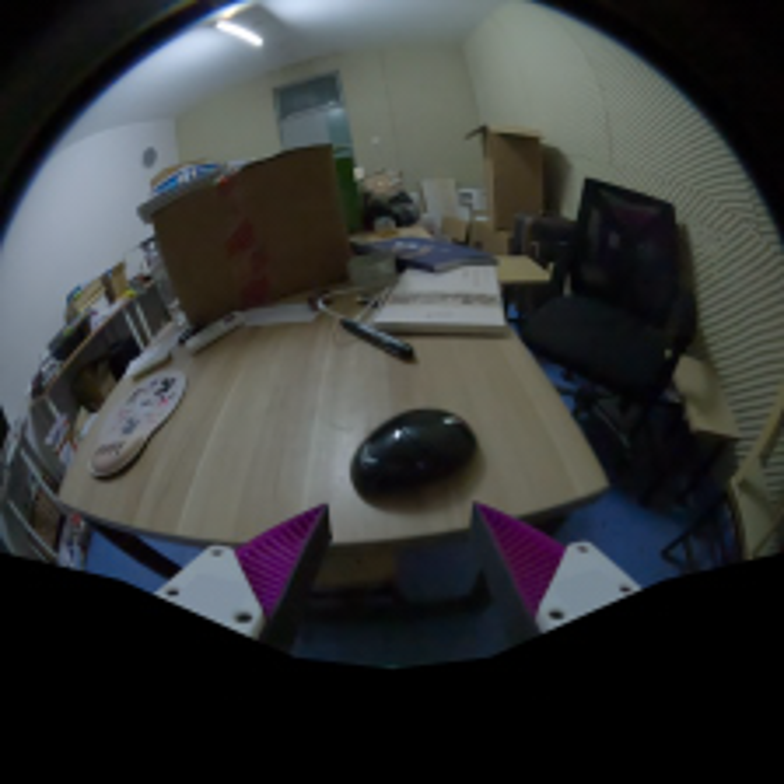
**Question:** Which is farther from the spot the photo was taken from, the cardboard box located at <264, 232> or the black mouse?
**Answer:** the cardboard box

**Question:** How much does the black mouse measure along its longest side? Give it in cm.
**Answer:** 9.8 cm

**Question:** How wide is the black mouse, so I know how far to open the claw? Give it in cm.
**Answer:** 5.4 cm

